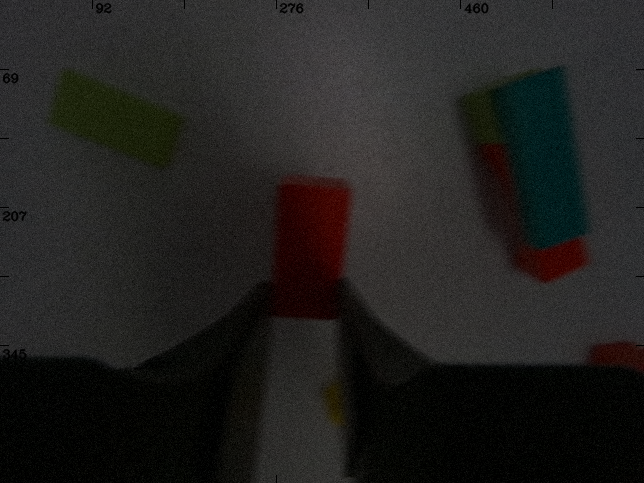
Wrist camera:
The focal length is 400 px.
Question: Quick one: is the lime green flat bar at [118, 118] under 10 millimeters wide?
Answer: no

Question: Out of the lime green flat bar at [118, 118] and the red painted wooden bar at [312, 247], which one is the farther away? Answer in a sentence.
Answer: In terms of distance to the camera, between the lime green flat bar at [118, 118] and the red painted wooden bar at [312, 247] the larger belongs to the lime green flat bar.

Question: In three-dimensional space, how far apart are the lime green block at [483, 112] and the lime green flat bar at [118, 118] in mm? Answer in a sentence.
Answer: The direct distance between the lime green block at [483, 112] and the lime green flat bar at [118, 118] works out to 163 millimeters.

